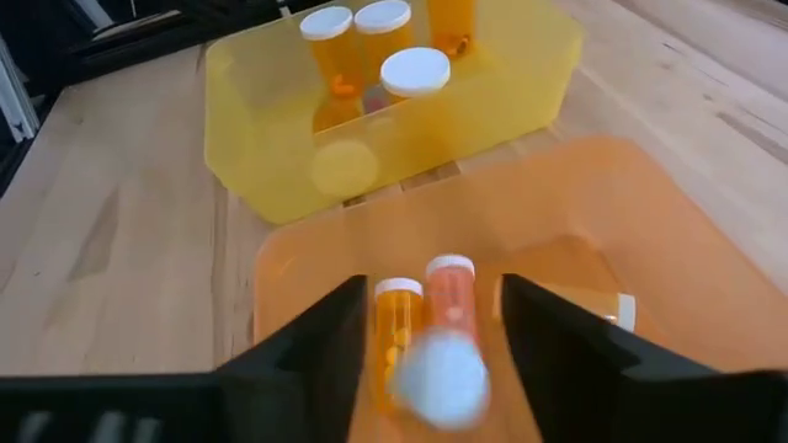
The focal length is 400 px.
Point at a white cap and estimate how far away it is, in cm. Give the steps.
Location: (416, 69)
Edge pixels: (381, 71), (450, 71)
Size in the image = 450 - 381 = 69 px
True size ≈ 4.3 cm
Depth = focal length × true size / size in the image = 400 × 4.3 / 69 = 24.9 cm
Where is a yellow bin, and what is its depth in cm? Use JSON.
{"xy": [297, 170], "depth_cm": 24.5}
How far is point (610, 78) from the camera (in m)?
0.313
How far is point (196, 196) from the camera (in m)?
0.317
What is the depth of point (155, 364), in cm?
23.0
